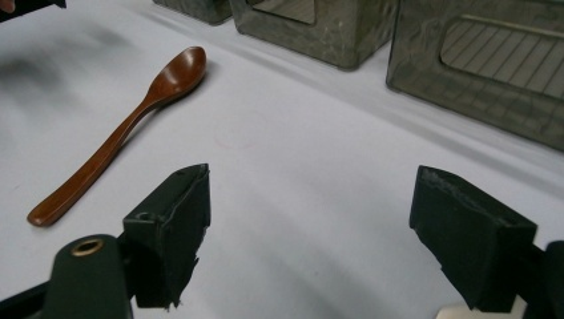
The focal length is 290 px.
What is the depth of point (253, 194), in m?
0.173
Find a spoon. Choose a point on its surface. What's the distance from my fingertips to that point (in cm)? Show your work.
Where the fingertips would meet: pixel (304, 176), depth ≈ 11.2 cm
Spoon: pixel (178, 77), depth ≈ 24.1 cm
Forward = object depth − fingertip depth = 24.1 − 11.2 = 12.9 cm
Right of the fingertips ≈ -9.5 cm
Down from the fingertips ≈ -7.5 cm
Straight-line distance = √(forward² + right² + down²) = √(12.9² + (-9.5)² + (-7.5)²) = 17.7 cm
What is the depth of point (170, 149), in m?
0.208
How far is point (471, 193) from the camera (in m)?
0.075
